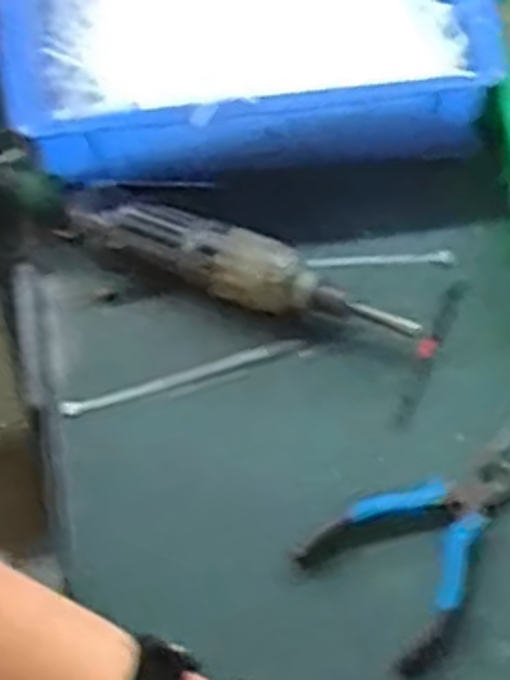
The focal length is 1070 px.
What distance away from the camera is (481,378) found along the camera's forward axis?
24.73 inches

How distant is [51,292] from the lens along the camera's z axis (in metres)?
0.671

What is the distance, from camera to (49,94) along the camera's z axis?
27.68 inches

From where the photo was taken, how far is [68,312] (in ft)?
2.194

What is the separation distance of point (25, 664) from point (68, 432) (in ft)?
0.854

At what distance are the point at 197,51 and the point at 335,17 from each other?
0.103 m

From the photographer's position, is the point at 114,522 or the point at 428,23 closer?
the point at 114,522

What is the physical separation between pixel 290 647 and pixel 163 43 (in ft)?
1.429

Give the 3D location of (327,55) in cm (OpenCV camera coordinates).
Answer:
(5.1, -19.7, 73.9)

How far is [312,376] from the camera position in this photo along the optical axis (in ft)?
2.091

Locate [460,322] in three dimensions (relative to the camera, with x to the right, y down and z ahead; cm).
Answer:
(12.7, -1.1, 65.2)

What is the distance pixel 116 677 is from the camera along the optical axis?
1.298 feet

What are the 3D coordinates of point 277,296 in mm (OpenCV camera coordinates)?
(14, -26, 635)

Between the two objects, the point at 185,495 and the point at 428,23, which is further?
the point at 428,23

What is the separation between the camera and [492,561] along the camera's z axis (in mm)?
581

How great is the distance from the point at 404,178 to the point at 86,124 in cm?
20.1

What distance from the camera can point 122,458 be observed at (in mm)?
623

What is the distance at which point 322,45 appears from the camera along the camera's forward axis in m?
0.746

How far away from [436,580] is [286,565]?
0.082 meters

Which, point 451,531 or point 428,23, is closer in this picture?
point 451,531

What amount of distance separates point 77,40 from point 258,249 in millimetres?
226
